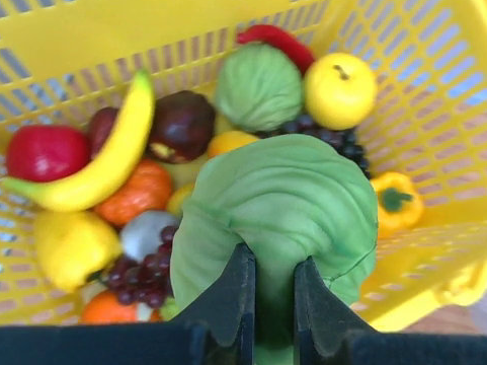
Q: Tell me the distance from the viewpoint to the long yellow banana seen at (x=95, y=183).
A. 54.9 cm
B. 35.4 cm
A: B
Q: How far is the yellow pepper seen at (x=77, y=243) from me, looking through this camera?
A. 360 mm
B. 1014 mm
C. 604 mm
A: A
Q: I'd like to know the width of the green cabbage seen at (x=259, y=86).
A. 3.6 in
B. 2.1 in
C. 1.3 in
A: A
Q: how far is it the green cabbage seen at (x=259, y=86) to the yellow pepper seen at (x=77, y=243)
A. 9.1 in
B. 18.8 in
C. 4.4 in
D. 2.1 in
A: A
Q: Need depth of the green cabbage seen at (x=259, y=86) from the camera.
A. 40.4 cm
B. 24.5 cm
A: A
